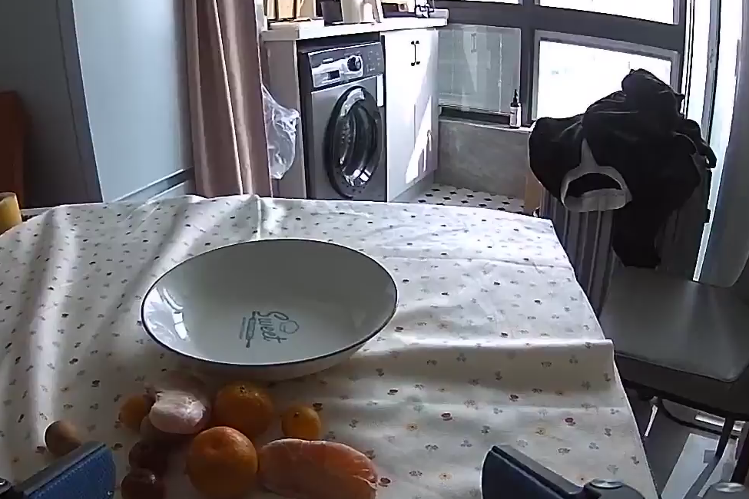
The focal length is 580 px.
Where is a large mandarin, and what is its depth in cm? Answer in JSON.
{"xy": [223, 462], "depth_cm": 31.5}
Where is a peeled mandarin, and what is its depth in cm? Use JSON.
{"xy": [319, 470], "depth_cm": 32.5}
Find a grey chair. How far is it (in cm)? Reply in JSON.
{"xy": [741, 311], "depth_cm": 98.6}
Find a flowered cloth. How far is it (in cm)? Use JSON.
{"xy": [472, 295], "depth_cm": 51.3}
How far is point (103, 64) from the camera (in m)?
1.165
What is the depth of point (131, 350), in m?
0.466
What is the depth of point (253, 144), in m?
1.578
